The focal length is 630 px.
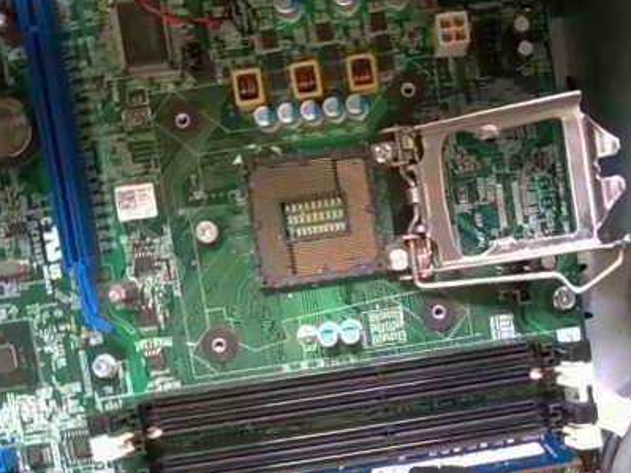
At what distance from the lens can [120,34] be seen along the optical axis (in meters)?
0.216

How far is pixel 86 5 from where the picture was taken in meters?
0.218

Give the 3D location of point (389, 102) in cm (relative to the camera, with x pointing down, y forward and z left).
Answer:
(-4.4, 21.1, -2.5)

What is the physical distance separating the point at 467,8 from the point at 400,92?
35mm

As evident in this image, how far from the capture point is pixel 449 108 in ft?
0.688

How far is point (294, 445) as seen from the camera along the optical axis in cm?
20.4

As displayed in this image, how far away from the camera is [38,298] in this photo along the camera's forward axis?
217 millimetres

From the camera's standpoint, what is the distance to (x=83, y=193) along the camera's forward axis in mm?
212

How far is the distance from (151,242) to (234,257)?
2.8 cm

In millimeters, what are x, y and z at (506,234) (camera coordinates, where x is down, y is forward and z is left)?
(-1, 207, -65)

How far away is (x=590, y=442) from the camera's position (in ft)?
0.606

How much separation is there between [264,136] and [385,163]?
0.041m

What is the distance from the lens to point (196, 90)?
0.708 ft

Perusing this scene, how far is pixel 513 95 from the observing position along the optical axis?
20.8 centimetres

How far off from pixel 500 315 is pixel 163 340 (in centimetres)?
11.4

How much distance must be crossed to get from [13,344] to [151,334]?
0.149 ft

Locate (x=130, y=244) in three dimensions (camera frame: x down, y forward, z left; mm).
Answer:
(3, 216, 61)

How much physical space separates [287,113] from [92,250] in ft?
0.252
